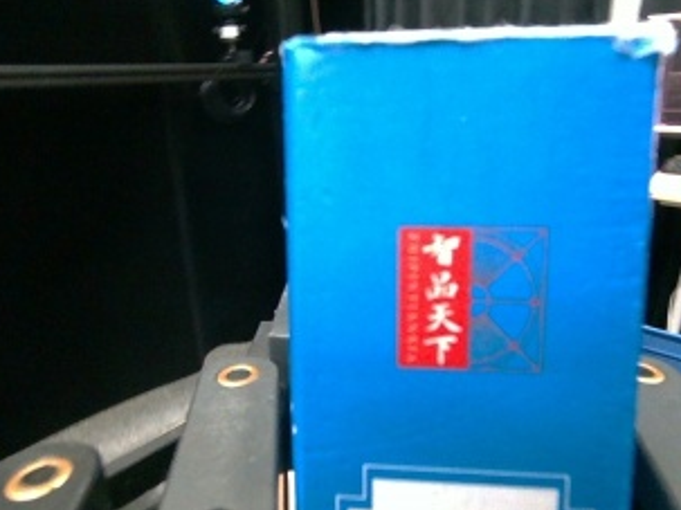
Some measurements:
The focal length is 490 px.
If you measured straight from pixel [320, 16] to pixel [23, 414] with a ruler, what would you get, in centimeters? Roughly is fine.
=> 135cm
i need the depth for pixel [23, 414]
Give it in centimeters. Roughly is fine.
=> 125cm
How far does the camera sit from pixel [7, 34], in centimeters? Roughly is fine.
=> 103cm
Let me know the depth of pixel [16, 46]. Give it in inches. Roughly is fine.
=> 41in
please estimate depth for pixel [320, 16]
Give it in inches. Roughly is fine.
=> 58in
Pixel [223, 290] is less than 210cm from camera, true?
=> Yes
